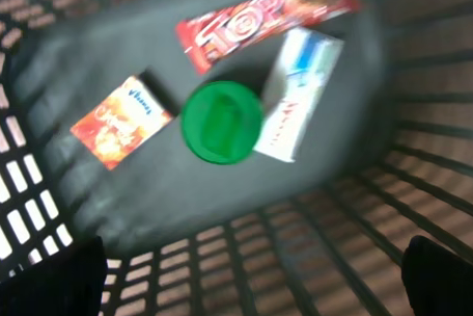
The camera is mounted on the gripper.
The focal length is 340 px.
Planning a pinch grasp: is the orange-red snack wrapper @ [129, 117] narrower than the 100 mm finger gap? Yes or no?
Yes
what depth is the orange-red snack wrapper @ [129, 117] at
~296 mm
